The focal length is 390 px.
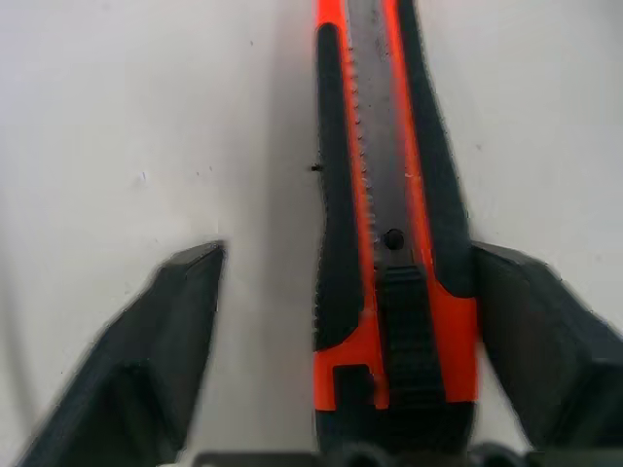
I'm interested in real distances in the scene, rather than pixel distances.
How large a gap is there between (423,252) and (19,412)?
0.340 ft

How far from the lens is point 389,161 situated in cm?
9.8

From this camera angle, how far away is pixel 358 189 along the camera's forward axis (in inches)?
3.52

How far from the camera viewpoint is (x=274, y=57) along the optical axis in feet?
0.38

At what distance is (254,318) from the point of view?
0.10 meters

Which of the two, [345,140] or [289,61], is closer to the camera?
[345,140]

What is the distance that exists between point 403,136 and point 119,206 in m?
0.08

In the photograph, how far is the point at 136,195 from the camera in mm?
108

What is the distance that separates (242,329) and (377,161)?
55 millimetres

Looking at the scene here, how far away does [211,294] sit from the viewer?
0.290ft

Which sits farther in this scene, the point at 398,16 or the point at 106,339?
the point at 398,16

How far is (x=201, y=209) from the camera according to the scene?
4.21 inches

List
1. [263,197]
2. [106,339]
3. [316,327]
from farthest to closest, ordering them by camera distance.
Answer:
[263,197]
[316,327]
[106,339]

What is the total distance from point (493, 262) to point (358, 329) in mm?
33

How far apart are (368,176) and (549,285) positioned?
4.7 centimetres

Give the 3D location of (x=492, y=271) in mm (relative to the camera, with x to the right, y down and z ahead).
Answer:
(40, 8, 84)

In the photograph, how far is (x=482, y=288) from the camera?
0.09 meters

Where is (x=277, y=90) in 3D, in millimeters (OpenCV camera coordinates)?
(-9, -43, 114)

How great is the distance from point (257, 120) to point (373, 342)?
2.77 inches

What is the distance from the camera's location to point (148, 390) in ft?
0.20

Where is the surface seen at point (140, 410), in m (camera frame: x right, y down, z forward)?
(-0.028, 0.029, 0.063)

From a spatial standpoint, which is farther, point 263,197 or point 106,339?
point 263,197

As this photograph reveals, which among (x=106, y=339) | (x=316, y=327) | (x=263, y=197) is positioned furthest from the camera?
(x=263, y=197)
